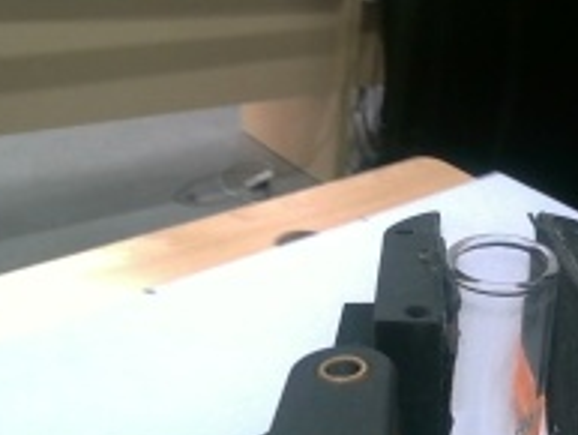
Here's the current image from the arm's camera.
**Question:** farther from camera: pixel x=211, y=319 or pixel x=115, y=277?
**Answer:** pixel x=115, y=277

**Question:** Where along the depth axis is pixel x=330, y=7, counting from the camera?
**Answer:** 186.2 centimetres

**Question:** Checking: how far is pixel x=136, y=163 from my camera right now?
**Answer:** 220.8 centimetres

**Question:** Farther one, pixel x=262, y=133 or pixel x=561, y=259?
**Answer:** pixel x=262, y=133

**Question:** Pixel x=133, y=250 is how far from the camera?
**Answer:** 56.6 centimetres

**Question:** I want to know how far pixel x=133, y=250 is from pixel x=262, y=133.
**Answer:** 187.9 centimetres

